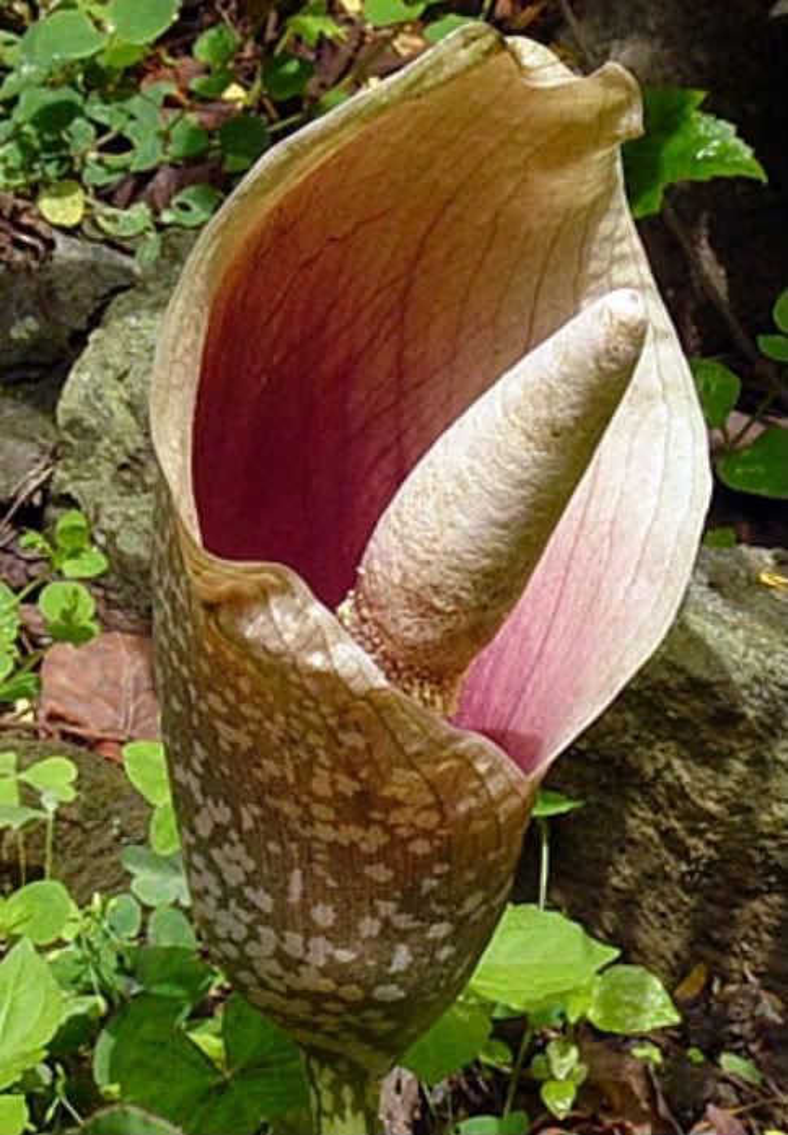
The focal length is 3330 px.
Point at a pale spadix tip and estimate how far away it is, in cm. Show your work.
Position in the image: (490, 503)
Opposite edges: (383, 666), (627, 289)
Apparent size = sqrt((627 - 383)^2 + (666 - 289)^2) = 449 px
Actual size ≈ 6.7 cm
Distance from the camera = focal length * actual size / apparent size = 3330 * 6.7 / 449 = 49.7 cm
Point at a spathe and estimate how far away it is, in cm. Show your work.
Position in the image: (306, 492)
Opposite edges: (331, 1127), (477, 28)
Apparent size = sqrt((477 - 331)^2 + (1127 - 28)^2) = 1109 px
Actual size ≈ 17.6 cm
Distance from the camera = focal length * actual size / apparent size = 3330 * 17.6 / 1109 = 52.8 cm
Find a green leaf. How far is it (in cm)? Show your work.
Position in the image: (536, 958)
Opposite edges: (472, 976), (616, 950)
Apparent size = sqrt((616 - 472)^2 + (976 - 950)^2) = 146 px
Actual size ≈ 2.8 cm
Distance from the camera = focal length * actual size / apparent size = 3330 * 2.8 / 146 = 63.9 cm
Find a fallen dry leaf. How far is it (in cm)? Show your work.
Position in the image: (100, 692)
Opposite edges: (41, 686), (155, 697)
Apparent size = sqrt((155 - 41)^2 + (697 - 686)^2) = 115 px
Actual size ≈ 2.8 cm
Distance from the camera = focal length * actual size / apparent size = 3330 * 2.8 / 115 = 81.1 cm
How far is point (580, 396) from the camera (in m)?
0.482
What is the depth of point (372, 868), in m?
0.499
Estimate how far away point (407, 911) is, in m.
0.506
